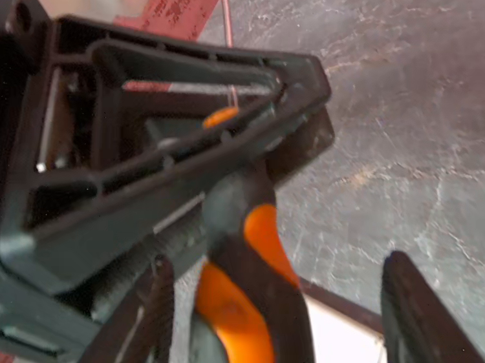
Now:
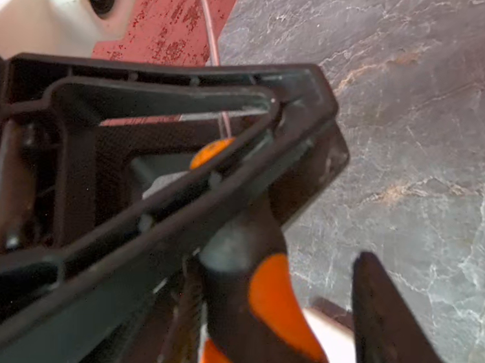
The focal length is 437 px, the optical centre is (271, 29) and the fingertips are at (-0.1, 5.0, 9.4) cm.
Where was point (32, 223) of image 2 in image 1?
[74, 152]
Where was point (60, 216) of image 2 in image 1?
[96, 149]
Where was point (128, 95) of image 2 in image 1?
[156, 62]
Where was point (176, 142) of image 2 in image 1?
[186, 109]
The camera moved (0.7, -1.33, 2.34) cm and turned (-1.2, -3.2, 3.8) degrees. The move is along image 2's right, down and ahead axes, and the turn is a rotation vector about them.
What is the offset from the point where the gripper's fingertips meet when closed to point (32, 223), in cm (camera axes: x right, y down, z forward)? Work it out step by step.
Same point in image 1: (74, 152)
Lens distortion: small
With the camera's turn undone = (74, 152) rotated by (1.2, 3.2, -3.8) degrees = (112, 151)
Parallax in x = 112 − 32 = 80 px
Pixels from centre = 112 − 271 = -159 px
Depth = (focal length × move right − pixels from centre × move ahead) ÷ parallax = (437 × 0.7 − (-159) × 2.34) ÷ 80 = (305.9 − (-372.06)) ÷ 80 = 677.96 ÷ 80 = 8.5 cm
Right of the camera ≈ -4.6 cm
Down from the camera ≈ 3.5 cm
Offset = (right, down, depth) − fingertips = (-4.6, 3.5, 8.5) − (-0.1, 5.0, 9.4) = (-4.5, -1.5, -0.9) cm
Between the fingers? maybe
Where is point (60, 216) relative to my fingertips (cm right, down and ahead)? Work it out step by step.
Same point in image 1: (96, 149)
Lens distortion: small
With the camera's turn undone = (96, 149) rotated by (1.2, 3.2, -3.8) degrees = (132, 147)
Parallax in x = 132 − 60 = 72 px
Pixels from centre = 132 − 271 = -139 px
Depth = (focal length × move right − pixels from centre × move ahead) ÷ parallax = (437 × 0.7 − (-139) × 2.34) ÷ 72 = (305.9 − (-325.26)) ÷ 72 = 631.16 ÷ 72 = 8.8 cm
Right of the camera ≈ -4.2 cm
Down from the camera ≈ 3.5 cm
Offset = (right, down, depth) − fingertips = (-4.2, 3.5, 8.8) − (-0.1, 5.0, 9.4) = (-4.1, -1.5, -0.6) cm
Between the fingers? maybe
